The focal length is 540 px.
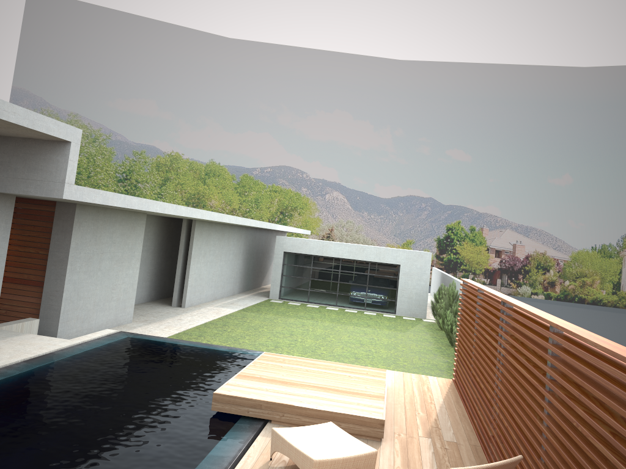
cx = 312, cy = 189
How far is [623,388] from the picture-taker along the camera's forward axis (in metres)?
2.75

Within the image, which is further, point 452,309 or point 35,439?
point 452,309

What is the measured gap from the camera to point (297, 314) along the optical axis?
64.6 ft

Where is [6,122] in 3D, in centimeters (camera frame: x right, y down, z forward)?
(-418, -91, 736)

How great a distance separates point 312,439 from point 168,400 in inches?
91.6

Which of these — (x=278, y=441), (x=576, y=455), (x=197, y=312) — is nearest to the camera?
(x=576, y=455)

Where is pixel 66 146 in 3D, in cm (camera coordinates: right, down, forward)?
(-395, -68, 866)

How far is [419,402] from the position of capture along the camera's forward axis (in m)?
7.68

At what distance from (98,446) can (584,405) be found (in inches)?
167

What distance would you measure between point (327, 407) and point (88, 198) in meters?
5.56

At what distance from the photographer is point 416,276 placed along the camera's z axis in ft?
75.2

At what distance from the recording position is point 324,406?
20.5 feet

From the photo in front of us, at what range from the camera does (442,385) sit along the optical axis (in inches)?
347

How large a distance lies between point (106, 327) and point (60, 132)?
656 centimetres

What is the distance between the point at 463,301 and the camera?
29.1 feet

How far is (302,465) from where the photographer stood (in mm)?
4709

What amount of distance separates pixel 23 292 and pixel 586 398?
11696 mm

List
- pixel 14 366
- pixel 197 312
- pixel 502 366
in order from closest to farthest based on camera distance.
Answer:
pixel 502 366 < pixel 14 366 < pixel 197 312

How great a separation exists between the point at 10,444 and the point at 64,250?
7.03 m

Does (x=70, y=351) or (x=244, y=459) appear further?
(x=70, y=351)

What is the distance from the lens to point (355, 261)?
23.5 m

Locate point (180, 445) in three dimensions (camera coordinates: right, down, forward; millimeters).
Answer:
(-1309, 2526, 5318)

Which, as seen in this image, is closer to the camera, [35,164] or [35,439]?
[35,439]
